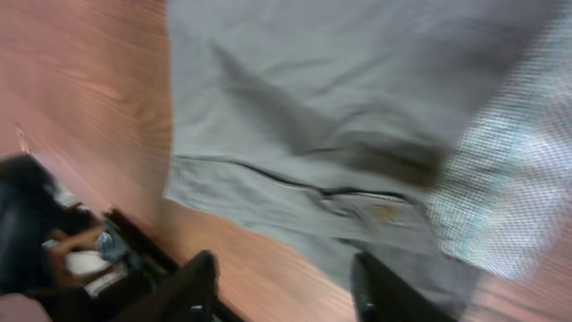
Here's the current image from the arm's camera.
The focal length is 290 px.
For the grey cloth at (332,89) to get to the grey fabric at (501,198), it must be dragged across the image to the right.
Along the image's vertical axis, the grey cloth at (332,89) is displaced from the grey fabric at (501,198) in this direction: up.
